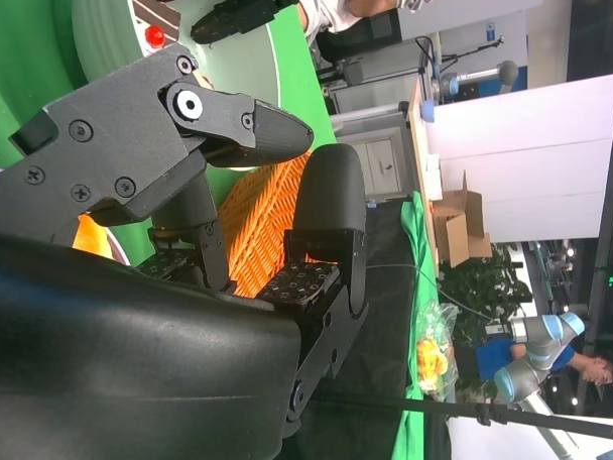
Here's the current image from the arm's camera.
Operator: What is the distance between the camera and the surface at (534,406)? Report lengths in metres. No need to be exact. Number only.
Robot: 1.5
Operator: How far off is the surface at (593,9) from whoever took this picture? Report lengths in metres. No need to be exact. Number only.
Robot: 3.9
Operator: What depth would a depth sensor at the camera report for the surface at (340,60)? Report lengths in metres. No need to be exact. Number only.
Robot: 1.4
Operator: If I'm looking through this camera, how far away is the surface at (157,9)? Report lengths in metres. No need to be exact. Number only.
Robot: 0.3
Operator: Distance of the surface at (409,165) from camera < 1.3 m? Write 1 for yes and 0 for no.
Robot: 0
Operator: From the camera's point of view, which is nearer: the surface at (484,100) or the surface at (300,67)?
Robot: surface at (300,67)
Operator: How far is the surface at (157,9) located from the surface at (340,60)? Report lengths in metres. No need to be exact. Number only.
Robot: 1.2
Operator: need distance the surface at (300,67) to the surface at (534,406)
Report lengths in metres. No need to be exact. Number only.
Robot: 1.5
